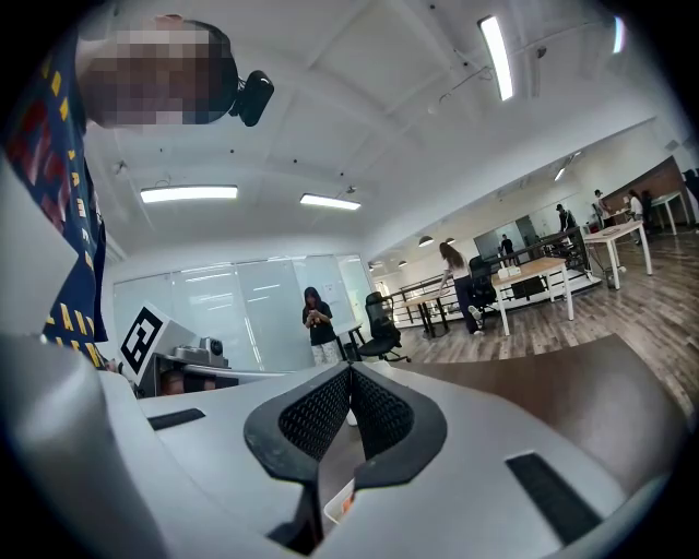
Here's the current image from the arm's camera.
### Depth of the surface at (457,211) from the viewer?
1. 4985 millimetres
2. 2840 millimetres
2.

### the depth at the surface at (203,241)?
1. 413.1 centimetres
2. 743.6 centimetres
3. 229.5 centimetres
3.

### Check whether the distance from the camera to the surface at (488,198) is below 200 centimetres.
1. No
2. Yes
1.

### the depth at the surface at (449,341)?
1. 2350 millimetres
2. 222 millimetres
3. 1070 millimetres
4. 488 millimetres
1.

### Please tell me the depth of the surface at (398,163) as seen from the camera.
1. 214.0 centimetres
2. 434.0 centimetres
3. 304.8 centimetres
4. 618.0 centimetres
3.

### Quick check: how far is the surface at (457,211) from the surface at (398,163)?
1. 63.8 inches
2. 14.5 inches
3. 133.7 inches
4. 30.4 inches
1.

